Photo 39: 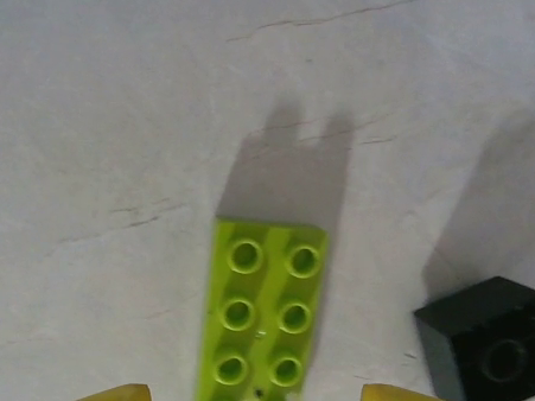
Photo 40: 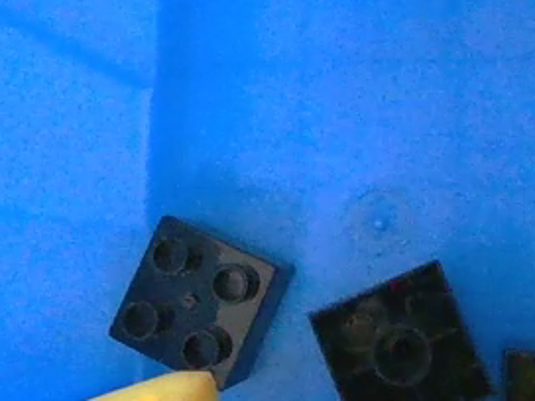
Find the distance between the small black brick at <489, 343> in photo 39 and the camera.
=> Depth: 5.2 in.
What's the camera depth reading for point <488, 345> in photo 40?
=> Its depth is about 7.4 in.
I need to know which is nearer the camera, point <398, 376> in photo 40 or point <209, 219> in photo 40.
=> Point <398, 376> in photo 40 sits closer.
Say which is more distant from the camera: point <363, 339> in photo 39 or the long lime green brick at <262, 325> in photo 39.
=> It's point <363, 339> in photo 39.
